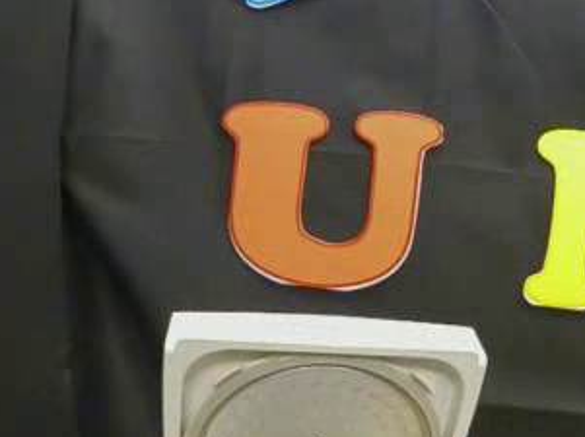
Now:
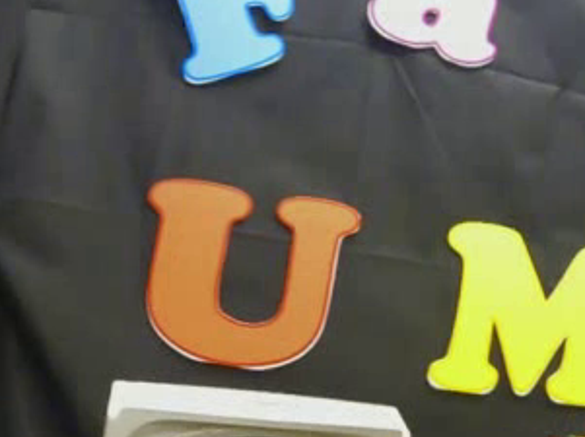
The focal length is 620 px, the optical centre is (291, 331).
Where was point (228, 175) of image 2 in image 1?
[302, 95]
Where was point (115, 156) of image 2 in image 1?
[185, 86]
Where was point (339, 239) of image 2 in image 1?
[421, 153]
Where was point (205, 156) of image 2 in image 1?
[276, 78]
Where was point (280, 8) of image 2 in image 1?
out of view
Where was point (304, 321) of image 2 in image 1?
[390, 238]
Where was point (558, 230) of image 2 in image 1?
out of view
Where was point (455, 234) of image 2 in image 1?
[545, 142]
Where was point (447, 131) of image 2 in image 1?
[527, 37]
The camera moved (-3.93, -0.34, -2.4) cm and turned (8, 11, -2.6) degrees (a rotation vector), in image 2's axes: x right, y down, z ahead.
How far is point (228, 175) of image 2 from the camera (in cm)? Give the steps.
Same point in image 1: (302, 95)
Lens distortion: too large to triangulate
Depth ≈ 93.4 cm
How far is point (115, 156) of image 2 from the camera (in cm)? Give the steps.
Same point in image 1: (185, 86)
Lens distortion: too large to triangulate
Depth ≈ 91.3 cm
